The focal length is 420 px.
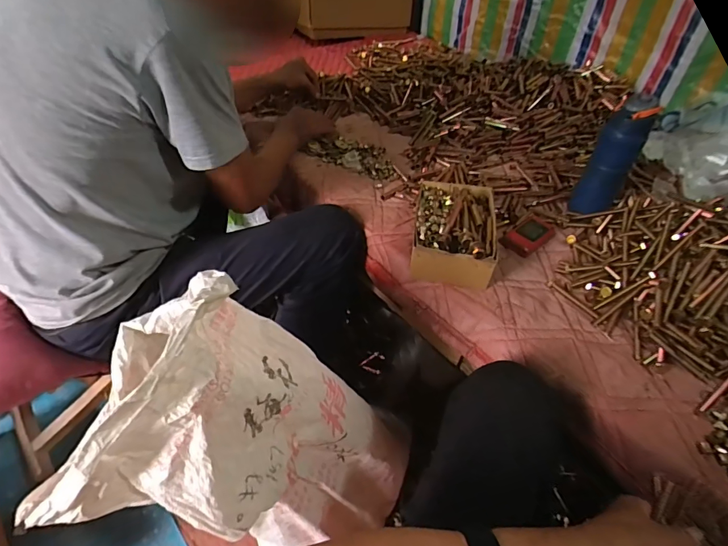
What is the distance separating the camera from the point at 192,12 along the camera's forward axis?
60.6 cm

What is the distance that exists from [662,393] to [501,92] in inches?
30.84

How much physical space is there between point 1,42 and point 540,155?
3.117 feet

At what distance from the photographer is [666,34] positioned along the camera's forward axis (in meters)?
0.959

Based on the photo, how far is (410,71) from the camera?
1.183 m

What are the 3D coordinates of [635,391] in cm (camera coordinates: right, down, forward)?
(38.0, 16.7, 57.9)

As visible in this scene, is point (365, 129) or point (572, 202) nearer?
point (572, 202)

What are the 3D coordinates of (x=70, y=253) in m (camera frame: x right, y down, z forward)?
(-0.396, -0.025, 0.580)

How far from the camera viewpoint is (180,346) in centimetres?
38.1

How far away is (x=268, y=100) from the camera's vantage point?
3.441ft

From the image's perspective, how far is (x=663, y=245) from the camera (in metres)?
0.649

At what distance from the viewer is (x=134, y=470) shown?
0.393 metres

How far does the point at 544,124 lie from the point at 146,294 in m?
0.937

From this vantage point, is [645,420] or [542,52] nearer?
[645,420]

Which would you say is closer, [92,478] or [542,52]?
[92,478]

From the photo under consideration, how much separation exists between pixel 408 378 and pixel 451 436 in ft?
2.089

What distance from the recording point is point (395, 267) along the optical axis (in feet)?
2.437

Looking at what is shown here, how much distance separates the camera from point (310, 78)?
102.0cm

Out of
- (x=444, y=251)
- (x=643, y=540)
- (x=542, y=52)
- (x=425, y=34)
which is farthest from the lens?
(x=425, y=34)

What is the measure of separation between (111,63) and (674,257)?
80.5 cm

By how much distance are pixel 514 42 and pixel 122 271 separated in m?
1.281

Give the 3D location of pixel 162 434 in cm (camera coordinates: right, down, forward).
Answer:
(-18.3, 14.7, 38.6)

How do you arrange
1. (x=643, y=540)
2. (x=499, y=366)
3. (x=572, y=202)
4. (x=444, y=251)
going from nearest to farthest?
(x=643, y=540) → (x=499, y=366) → (x=444, y=251) → (x=572, y=202)
